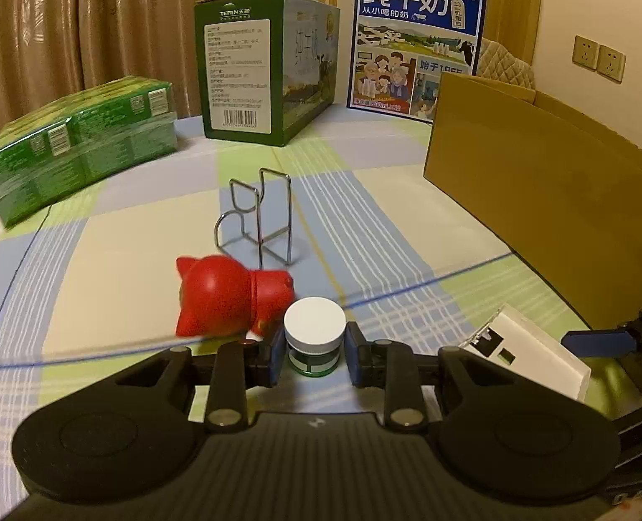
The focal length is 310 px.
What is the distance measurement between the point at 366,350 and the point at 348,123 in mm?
438

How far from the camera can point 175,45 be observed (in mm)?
913

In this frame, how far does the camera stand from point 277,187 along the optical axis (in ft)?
0.997

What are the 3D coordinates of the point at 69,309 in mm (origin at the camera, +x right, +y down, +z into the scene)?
(-184, 38, 173)

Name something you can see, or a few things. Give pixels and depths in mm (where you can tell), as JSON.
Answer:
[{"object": "wrapped green packs", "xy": [82, 133], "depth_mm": 253}, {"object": "green milk carton", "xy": [262, 66], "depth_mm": 311}, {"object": "blue milk box", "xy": [417, 50], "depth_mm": 426}, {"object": "wire rack", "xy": [258, 221]}]

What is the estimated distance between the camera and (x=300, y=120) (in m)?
0.416

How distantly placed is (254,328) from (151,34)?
1.340m

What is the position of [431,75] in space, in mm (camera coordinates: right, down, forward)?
(193, -319, 448)

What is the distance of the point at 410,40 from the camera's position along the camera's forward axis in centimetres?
41.7

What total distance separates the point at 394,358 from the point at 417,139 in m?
0.420

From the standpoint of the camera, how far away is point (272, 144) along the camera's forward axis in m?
0.378

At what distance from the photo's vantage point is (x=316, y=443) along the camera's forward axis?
5.5 cm

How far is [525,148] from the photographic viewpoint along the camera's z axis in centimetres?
20.4

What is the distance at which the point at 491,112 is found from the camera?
0.222 meters

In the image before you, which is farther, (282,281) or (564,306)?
(564,306)

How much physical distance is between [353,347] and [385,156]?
0.314 m

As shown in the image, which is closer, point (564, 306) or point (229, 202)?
point (564, 306)

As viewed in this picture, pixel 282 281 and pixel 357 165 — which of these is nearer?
pixel 282 281
